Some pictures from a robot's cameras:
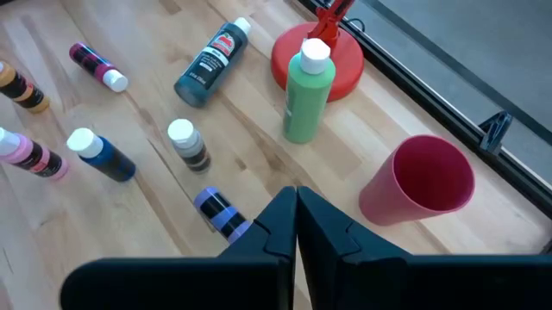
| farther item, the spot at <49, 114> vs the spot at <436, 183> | the spot at <49, 114> |
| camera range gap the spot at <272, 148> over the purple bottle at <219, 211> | 7.0 centimetres |
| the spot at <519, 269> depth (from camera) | 3.5 centimetres |
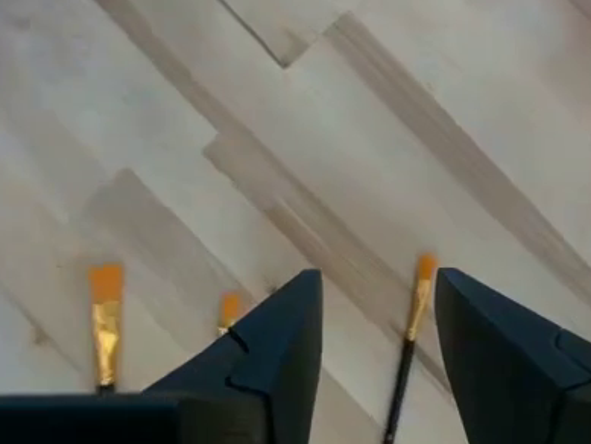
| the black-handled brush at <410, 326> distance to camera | 23.8 centimetres |
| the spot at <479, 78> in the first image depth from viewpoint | 150.4 centimetres |
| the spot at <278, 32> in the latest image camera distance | 23.9 centimetres |
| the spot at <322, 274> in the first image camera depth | 7.3 centimetres |
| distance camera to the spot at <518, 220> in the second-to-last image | 36.4 centimetres |
